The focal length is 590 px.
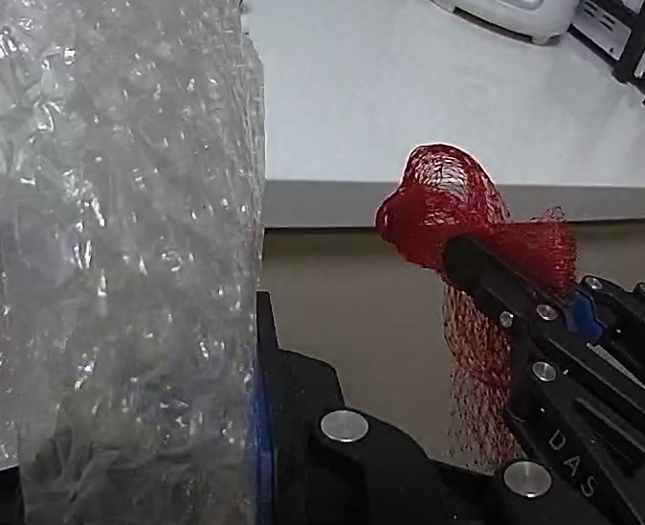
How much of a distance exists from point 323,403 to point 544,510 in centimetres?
3.8

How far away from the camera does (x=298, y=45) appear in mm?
469

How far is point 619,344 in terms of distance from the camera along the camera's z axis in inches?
7.36

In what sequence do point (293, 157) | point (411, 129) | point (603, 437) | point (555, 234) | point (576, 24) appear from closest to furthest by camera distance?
point (603, 437), point (555, 234), point (293, 157), point (411, 129), point (576, 24)

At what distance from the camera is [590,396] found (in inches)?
5.49

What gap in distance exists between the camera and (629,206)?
48.4cm

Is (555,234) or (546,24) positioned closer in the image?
(555,234)

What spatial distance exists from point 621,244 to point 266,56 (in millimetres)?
402

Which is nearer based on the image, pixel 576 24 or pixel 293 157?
pixel 293 157

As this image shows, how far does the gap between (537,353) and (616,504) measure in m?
0.055

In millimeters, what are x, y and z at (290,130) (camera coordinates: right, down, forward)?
(-20, -83, 368)

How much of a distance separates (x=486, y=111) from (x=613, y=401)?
1.257 ft

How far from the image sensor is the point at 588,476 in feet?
0.385

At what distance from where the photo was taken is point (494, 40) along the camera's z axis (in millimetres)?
638

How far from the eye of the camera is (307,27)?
505mm

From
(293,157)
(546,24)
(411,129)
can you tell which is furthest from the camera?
(546,24)

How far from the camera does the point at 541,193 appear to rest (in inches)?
16.62

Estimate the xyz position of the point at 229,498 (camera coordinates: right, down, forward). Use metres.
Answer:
(-0.011, 0.031, 0.072)

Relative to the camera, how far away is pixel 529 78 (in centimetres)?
57.8

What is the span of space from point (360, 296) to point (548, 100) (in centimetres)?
28.0

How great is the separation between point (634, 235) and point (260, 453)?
583 millimetres

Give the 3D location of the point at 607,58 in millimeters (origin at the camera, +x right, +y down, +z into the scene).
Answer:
(422, -272, 745)

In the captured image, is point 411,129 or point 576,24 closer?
point 411,129
